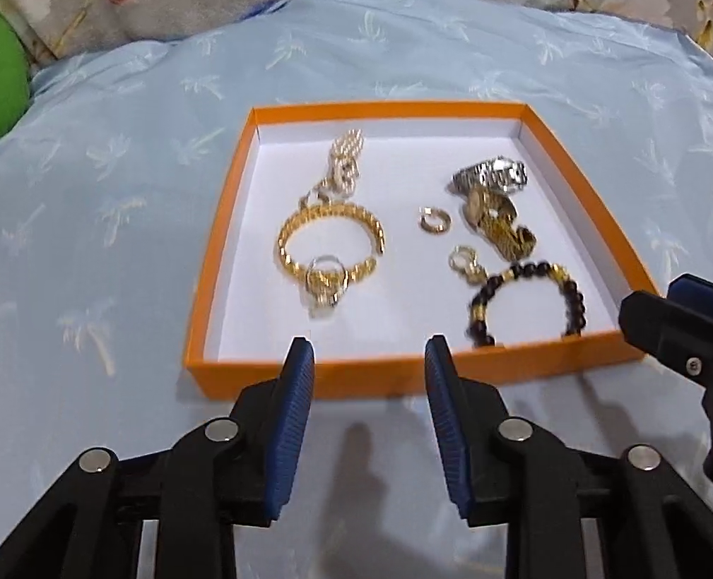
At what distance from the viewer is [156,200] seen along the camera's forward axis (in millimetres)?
264

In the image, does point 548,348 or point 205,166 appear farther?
point 205,166

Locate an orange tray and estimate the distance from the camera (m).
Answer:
(220,271), 0.203 m

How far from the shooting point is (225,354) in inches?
7.54

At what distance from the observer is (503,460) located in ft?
0.246

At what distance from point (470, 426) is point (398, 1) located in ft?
1.478

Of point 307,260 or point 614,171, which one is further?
point 614,171

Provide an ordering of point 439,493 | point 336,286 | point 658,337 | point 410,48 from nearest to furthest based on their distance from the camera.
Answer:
point 658,337
point 439,493
point 336,286
point 410,48

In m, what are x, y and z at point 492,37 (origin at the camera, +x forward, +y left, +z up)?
(0.362, -0.136, 0.247)

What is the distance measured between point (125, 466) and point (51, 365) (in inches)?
6.05

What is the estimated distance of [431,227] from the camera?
0.243 meters

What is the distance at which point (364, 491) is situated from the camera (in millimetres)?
153

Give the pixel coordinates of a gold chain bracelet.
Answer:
(329, 236)

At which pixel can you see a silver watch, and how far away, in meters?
(492, 176), 0.254 meters

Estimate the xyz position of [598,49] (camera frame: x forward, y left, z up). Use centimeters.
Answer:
(36.9, -26.8, 25.5)

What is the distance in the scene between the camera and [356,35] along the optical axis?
36.7 centimetres

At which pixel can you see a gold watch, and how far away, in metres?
(499, 222), 0.230 metres

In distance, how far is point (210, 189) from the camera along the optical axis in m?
0.270

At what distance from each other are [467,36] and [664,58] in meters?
0.266

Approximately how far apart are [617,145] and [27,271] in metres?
0.455

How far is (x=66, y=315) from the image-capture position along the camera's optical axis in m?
0.203
